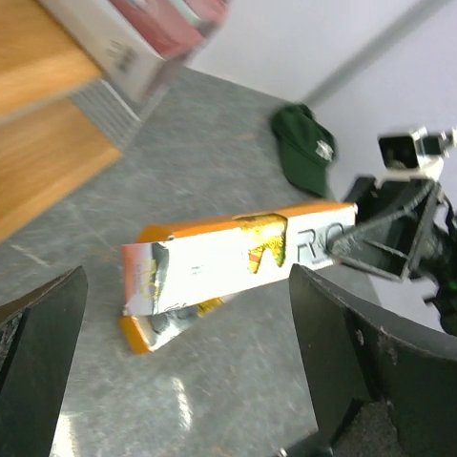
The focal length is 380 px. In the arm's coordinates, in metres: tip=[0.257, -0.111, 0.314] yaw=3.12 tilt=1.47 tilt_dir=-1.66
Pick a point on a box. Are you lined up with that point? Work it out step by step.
Box: pixel (187, 268)
Going straight down, the gripper lands at: (21, 386)
Offset right in the image ≈ 0.044 m
Offset up in the image ≈ 0.044 m
Image right, in the arm's axes = (cos(yaw), sin(yaw)) = (cos(3.12), sin(3.12)) = (-1.000, 0.022)
Image up, in the arm's axes = (-sin(yaw), cos(yaw)) = (-0.022, -1.000)
Move = offset right · image right + offset up · image up = 0.044 · (-1.000, 0.022) + 0.044 · (-0.022, -1.000) = (-0.045, -0.043) m
Target = tip + move = (0.257, -0.111) + (-0.045, -0.043) = (0.212, -0.154) m
Length of the move = √((-0.045)² + (-0.043)²) = 0.062 m
Lined up (within 0.02 m)? 0.062 ≥ 0.02, so no
